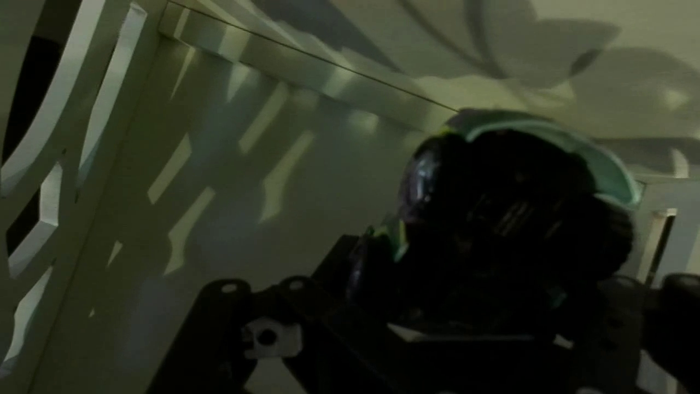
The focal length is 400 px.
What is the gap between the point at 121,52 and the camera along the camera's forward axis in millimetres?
257

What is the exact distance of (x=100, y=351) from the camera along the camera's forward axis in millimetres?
287

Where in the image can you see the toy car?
(519, 202)

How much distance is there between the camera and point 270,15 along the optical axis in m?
0.249

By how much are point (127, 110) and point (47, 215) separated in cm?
8.4

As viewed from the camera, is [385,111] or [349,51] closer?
[349,51]

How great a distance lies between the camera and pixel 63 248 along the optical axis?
264 mm

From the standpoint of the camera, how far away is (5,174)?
203 millimetres

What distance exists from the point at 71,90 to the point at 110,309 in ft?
0.508

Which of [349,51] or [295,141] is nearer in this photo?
[349,51]

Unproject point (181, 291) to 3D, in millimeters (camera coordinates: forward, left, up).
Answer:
(290, 123, -67)

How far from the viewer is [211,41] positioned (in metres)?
0.283

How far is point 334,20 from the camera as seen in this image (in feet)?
0.742

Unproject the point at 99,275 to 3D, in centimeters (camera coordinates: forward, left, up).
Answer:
(28.7, 18.1, -5.4)

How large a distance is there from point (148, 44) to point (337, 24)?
0.456 feet

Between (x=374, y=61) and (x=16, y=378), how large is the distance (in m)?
0.317

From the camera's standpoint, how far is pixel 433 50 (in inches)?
8.64

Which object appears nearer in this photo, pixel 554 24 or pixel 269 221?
pixel 554 24
